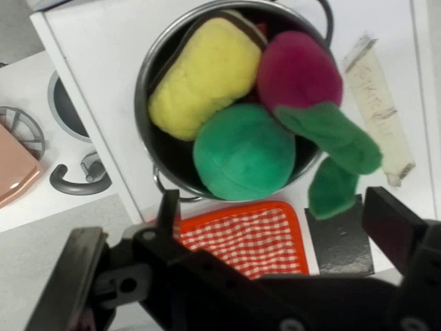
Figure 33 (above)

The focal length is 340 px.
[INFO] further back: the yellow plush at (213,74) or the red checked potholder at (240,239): The red checked potholder.
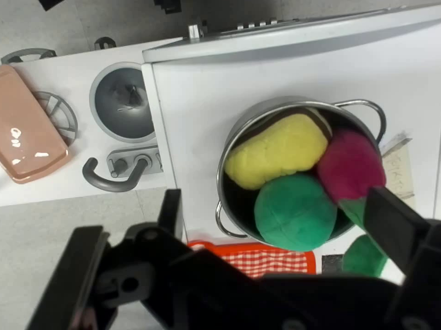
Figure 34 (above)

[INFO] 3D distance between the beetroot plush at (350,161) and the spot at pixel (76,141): 24 inches.
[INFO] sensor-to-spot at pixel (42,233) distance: 51 inches.
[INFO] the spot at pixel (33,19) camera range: 40 inches.
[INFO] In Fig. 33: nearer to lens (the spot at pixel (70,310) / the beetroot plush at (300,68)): The spot at pixel (70,310).
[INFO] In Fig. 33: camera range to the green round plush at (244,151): 7 inches.
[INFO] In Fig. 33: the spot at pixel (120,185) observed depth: 11 inches.
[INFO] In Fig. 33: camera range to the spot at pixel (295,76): 7 inches.
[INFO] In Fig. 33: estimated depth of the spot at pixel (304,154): 9 inches.
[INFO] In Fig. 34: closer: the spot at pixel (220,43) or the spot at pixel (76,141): The spot at pixel (220,43).
